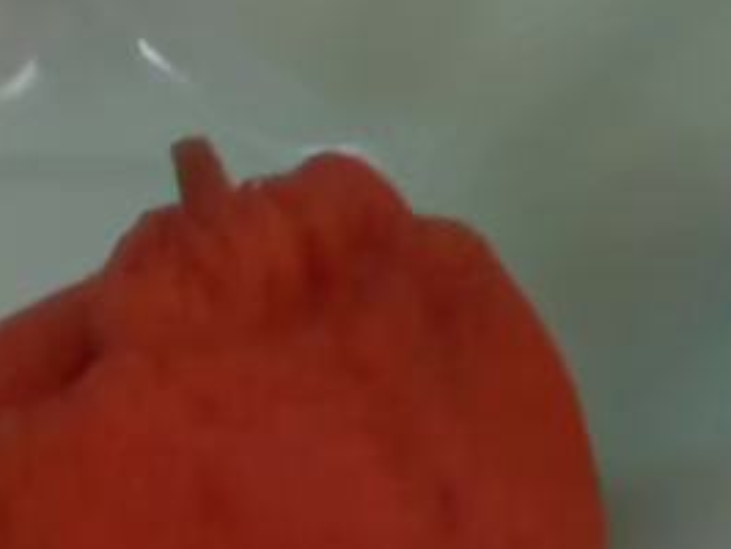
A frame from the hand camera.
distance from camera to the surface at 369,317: 19.1cm
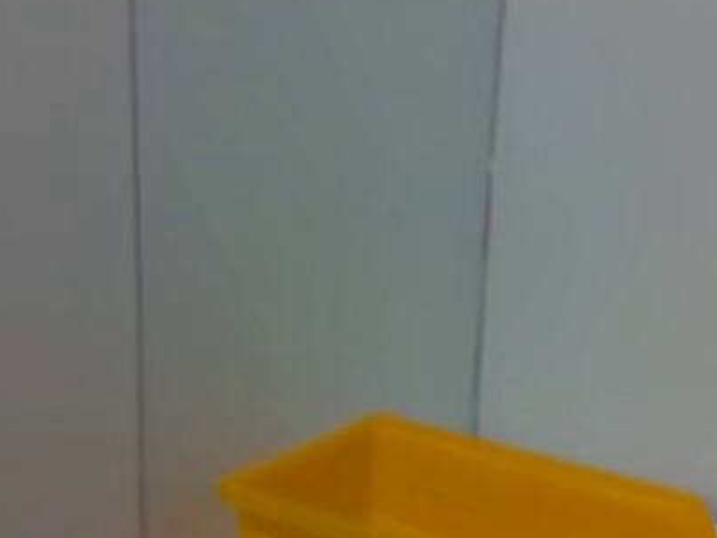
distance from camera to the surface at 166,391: 56.0cm
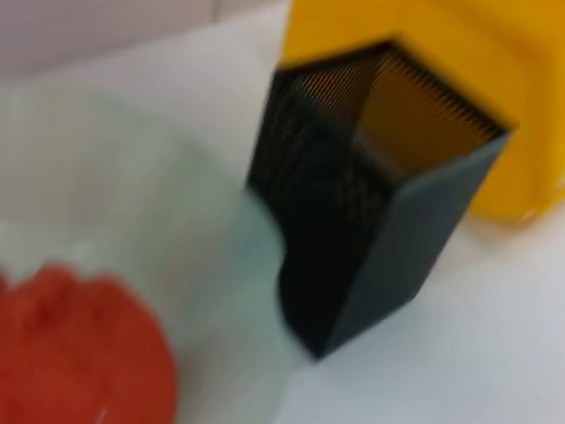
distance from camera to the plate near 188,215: 28.9cm
